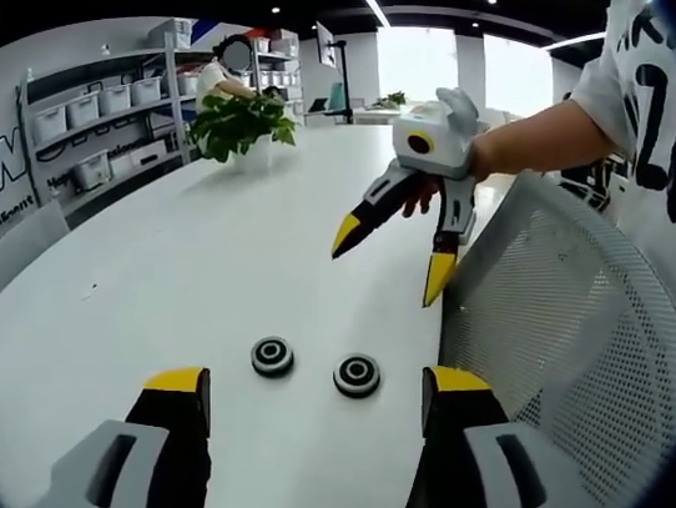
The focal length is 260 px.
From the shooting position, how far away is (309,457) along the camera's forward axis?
172 mm

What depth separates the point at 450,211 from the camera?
0.231m

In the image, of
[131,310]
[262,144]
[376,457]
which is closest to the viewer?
[376,457]

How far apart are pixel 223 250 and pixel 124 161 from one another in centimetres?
226.5

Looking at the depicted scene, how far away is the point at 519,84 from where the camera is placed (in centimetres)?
333.8

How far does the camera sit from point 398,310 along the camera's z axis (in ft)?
1.017

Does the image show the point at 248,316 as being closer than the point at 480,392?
No

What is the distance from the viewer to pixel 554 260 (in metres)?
0.186

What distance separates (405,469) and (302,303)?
229 millimetres

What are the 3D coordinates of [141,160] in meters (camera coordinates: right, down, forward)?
(-1.828, -0.872, 1.854)

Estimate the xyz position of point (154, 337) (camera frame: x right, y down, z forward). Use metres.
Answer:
(-0.244, 0.113, 0.278)

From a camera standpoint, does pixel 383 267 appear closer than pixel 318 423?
No

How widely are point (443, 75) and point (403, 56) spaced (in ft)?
2.899

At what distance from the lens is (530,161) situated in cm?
25.2

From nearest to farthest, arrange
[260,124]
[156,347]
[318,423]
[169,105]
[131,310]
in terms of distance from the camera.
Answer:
[318,423], [156,347], [131,310], [260,124], [169,105]

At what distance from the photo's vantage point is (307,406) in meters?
0.214

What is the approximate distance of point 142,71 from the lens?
167.9 cm

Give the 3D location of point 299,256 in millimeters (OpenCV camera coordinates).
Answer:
(-60, 4, 416)

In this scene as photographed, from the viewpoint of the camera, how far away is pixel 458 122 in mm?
201

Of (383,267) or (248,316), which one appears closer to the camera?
(248,316)

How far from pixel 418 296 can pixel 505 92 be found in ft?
18.311

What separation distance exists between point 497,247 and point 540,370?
0.163m

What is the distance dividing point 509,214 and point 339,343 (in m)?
0.248
